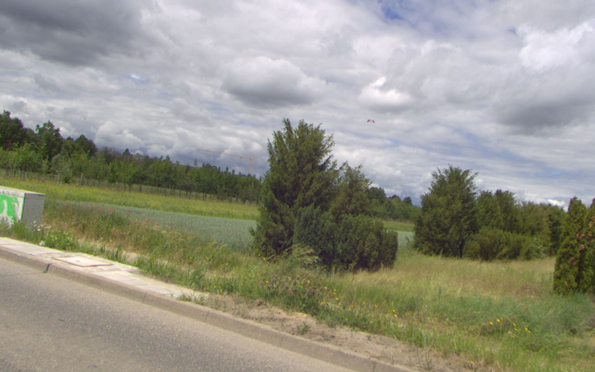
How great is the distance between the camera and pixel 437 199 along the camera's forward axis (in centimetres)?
2994

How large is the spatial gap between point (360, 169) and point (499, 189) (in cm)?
2338

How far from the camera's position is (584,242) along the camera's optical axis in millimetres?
19733

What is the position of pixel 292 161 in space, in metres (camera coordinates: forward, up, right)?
(18.75, 0.88, -0.14)

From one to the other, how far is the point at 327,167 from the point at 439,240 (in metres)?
12.3

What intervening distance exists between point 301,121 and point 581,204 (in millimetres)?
11339

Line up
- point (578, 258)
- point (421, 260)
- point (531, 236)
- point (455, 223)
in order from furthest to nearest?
point (531, 236)
point (455, 223)
point (421, 260)
point (578, 258)

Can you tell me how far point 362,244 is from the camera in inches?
734

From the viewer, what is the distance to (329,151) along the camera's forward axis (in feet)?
65.4

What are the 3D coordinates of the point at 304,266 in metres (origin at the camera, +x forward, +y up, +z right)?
(16.76, -2.54, 0.24)

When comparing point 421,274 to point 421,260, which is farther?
point 421,260

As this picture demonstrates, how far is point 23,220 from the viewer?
1165cm

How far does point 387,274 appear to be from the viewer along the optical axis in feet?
59.2

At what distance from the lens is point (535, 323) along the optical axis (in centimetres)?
1173

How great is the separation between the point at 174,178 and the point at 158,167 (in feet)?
11.4

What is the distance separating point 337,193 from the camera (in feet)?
65.4

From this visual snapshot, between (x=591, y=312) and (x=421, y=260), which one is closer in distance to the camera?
(x=591, y=312)

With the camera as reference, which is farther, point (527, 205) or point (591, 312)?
point (527, 205)

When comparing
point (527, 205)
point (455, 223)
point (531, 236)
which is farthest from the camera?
point (527, 205)

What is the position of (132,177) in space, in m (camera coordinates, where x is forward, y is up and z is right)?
(70.05, 1.07, -22.14)

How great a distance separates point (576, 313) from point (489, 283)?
3.71 m

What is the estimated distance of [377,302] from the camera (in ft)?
43.1

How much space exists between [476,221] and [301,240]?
19580 mm
